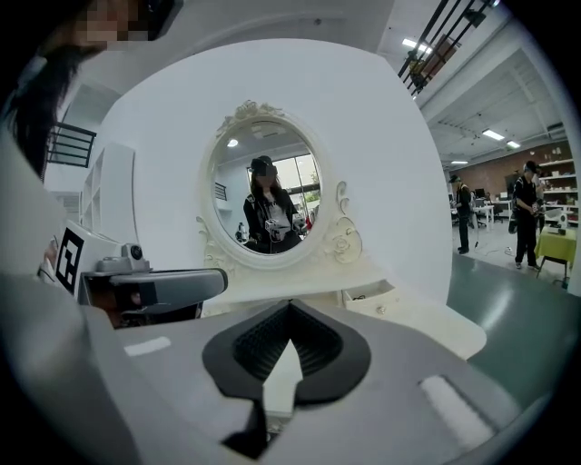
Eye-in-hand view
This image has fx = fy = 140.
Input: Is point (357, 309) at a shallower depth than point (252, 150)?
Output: yes
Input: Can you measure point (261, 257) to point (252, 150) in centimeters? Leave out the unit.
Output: 45
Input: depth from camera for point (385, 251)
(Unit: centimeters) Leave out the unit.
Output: 48
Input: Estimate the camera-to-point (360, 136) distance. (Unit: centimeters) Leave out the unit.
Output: 45
